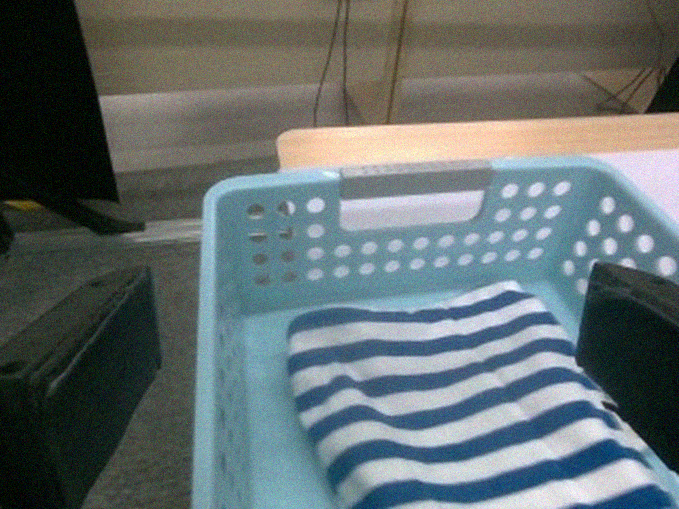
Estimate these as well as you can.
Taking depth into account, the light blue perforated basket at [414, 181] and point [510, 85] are 206.2 cm apart.
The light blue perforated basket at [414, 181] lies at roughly 23.6 cm from the camera.
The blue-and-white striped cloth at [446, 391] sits 21.9 cm from the camera.
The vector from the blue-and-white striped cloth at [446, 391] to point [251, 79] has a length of 132.8 cm.
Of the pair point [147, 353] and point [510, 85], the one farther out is point [510, 85].
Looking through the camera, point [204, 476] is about 12.3 cm away.
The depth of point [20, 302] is 106.9 cm.
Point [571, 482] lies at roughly 18.1 cm from the camera.
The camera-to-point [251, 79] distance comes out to 136.8 cm.
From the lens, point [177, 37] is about 124.0 cm away.
